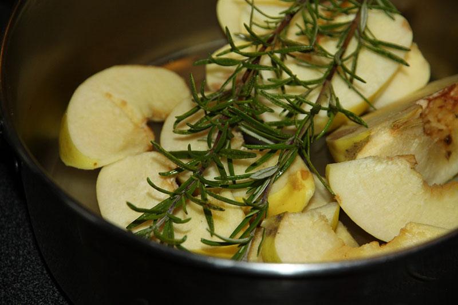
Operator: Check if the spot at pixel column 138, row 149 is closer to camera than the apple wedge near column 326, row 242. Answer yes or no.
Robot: no
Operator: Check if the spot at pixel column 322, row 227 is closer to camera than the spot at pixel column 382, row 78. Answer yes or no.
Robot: yes
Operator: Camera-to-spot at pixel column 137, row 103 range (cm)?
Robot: 44.3 centimetres
